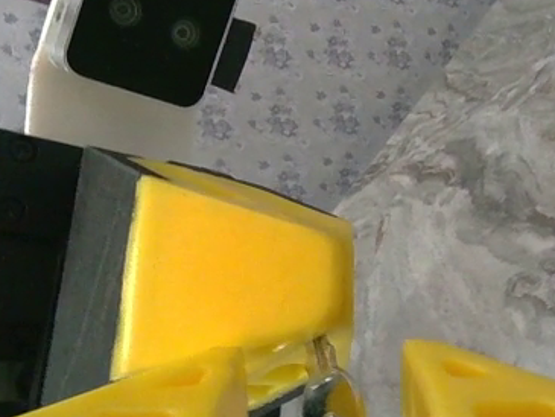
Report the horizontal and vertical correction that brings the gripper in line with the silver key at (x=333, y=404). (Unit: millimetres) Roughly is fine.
2 mm to the right and 4 mm down
